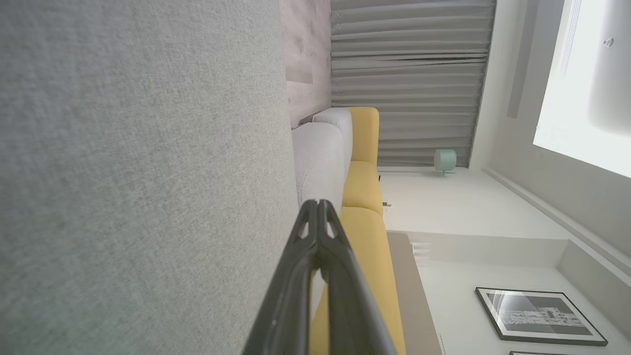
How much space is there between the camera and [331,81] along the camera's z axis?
337.6cm

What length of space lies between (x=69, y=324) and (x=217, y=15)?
0.718 feet

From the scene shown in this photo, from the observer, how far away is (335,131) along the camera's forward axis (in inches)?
55.21

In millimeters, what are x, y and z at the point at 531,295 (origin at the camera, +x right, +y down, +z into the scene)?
(1523, 760, 1621)

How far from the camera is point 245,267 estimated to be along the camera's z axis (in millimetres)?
236

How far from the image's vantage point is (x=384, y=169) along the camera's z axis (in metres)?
3.599

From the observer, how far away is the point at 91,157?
0.337 feet

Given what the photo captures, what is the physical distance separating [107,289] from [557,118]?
3.477 metres

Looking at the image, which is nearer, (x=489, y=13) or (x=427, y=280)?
(x=427, y=280)

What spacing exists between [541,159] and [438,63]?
170.8 cm

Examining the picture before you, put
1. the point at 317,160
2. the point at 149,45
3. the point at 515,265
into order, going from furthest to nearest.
the point at 515,265, the point at 317,160, the point at 149,45

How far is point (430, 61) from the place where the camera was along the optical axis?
3.160 meters

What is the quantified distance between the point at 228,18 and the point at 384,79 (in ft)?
11.705

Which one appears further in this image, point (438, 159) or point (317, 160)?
point (438, 159)

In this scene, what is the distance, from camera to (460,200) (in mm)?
2527

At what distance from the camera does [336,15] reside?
314.4cm

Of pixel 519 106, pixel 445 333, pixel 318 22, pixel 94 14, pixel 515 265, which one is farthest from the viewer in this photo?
pixel 519 106

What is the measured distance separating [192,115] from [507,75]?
4100 millimetres

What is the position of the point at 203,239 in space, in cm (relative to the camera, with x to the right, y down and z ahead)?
(-8.2, 3.8, 17.5)

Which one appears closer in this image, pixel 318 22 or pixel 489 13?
pixel 318 22

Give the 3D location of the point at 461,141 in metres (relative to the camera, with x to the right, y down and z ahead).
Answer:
(2.132, -0.675, 3.470)

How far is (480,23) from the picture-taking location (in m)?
2.906

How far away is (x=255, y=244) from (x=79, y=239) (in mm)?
166
